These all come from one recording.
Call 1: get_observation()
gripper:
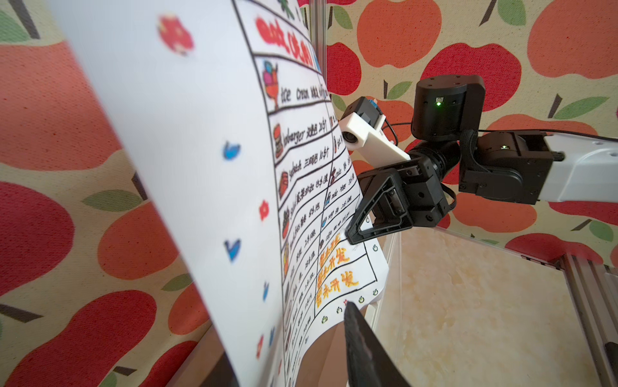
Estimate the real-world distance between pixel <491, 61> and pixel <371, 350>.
61.5 centimeters
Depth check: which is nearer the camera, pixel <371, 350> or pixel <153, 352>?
Pixel <371, 350>
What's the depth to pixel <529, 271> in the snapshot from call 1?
55.3 centimeters
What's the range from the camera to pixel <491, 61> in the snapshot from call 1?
45.4 centimeters
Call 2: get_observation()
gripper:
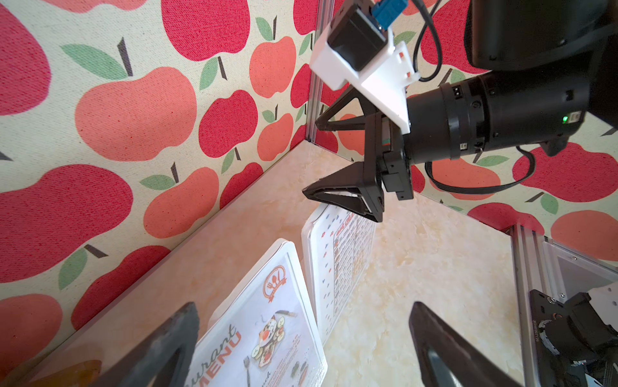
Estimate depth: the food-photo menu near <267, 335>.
20.5 centimeters
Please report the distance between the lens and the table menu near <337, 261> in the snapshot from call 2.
30.9 centimeters
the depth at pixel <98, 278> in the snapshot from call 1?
31.0 centimeters
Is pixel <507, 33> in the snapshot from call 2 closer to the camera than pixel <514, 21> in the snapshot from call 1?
Yep
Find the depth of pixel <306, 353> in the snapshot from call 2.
28.4 centimeters
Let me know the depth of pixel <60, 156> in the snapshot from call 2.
29.1 centimeters
